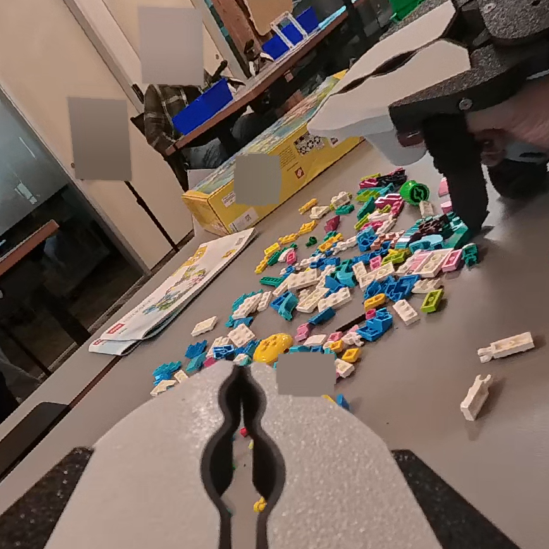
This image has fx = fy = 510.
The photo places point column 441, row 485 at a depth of 0.083 m.
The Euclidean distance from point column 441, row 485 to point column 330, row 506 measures 0.021 m.
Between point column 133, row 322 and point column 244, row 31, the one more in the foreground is point column 133, row 322.
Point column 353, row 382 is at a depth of 0.274 m.
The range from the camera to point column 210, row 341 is 0.443 m.
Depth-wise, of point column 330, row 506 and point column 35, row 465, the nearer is point column 330, row 506.
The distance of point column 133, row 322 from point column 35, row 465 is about 0.218 m.
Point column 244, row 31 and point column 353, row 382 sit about 3.890 m from each other.
